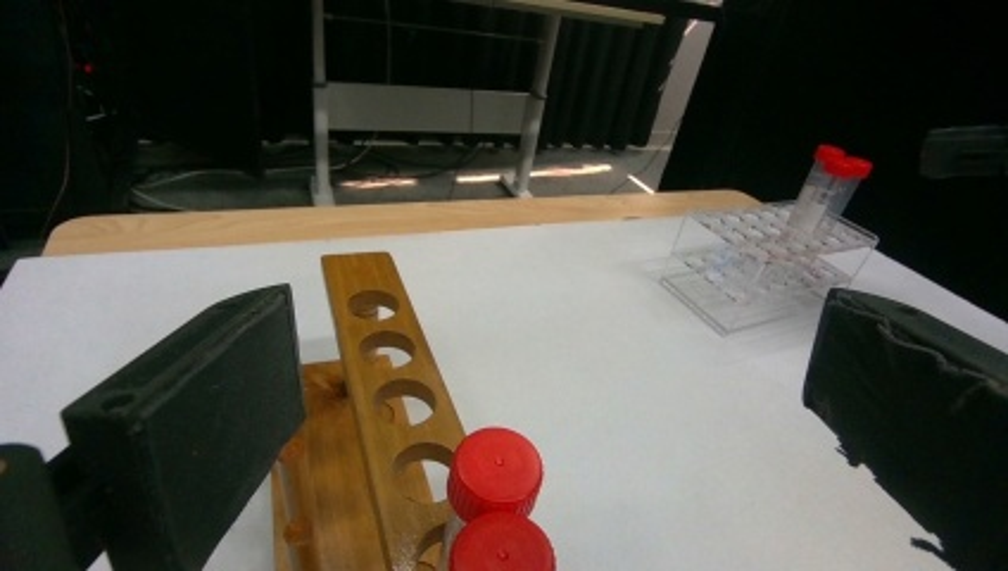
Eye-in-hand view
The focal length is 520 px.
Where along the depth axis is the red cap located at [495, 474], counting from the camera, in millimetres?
Somewhere near 114 millimetres.

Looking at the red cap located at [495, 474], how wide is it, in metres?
It's about 0.020 metres across.

